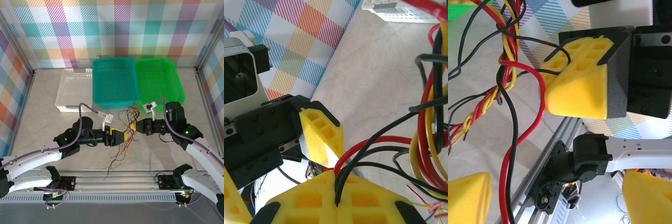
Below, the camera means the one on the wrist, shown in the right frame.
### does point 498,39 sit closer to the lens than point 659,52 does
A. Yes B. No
B

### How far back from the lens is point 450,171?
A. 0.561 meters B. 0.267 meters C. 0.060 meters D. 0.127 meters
B

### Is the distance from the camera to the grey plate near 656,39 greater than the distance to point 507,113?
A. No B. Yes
A

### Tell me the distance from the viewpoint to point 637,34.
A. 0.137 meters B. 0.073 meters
A

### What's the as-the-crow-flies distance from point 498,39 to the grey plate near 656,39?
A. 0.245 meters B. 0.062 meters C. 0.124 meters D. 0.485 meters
D

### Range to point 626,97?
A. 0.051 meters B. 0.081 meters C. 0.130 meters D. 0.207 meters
C

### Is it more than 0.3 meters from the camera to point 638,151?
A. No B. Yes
B

